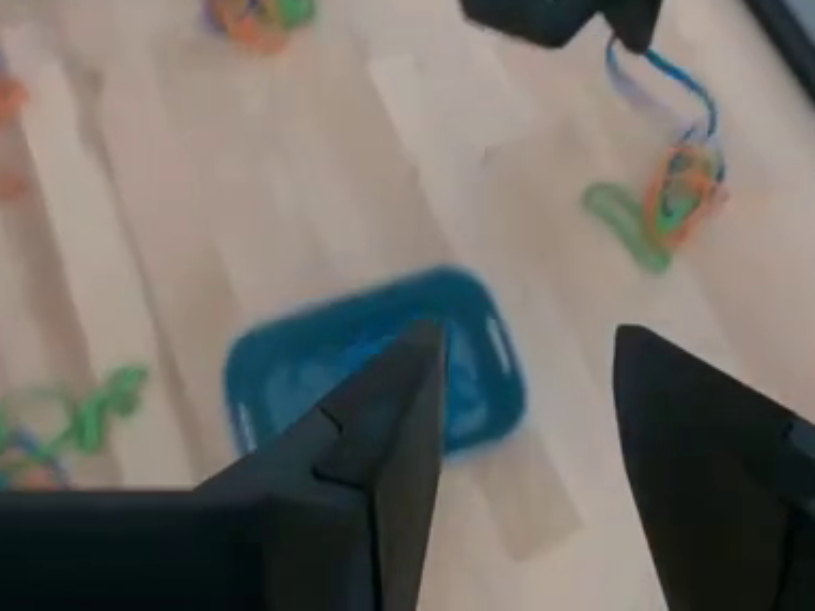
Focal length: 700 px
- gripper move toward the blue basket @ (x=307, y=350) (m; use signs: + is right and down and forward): (-0.110, 0.164, 0.277)
